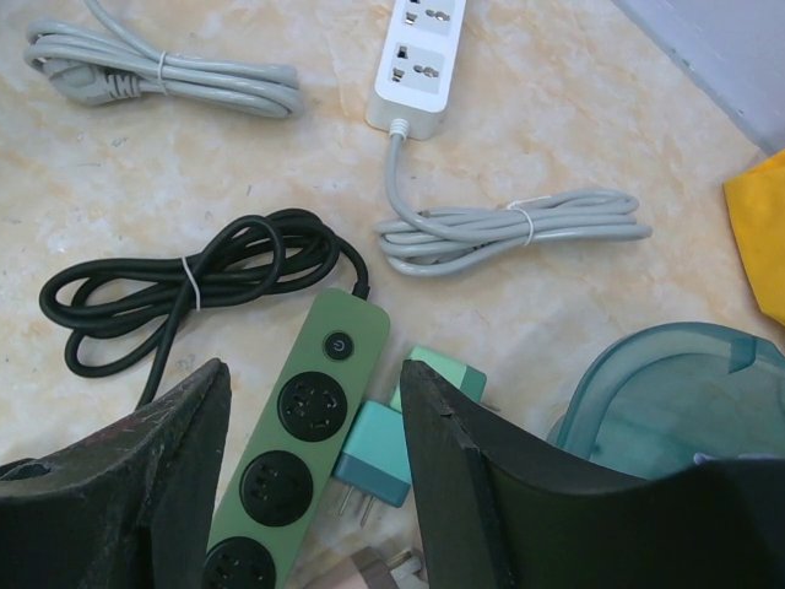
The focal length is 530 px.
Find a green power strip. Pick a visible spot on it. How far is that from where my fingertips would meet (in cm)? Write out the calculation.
Where the fingertips would meet: pixel (318, 371), depth ≈ 14.9 cm
Green power strip: pixel (261, 518), depth ≈ 26.1 cm
Ahead = object depth - fingertip depth = 26.1 - 14.9 = 11.2 cm
Right of the fingertips ≈ -3.1 cm
Down from the fingertips ≈ 8.8 cm
Distance = √(ahead² + right² + down²) = √(11.2² + (-3.1)² + 8.8²) = 14.6 cm
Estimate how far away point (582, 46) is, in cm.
41.2
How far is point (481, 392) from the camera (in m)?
0.297
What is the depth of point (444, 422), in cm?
9.7
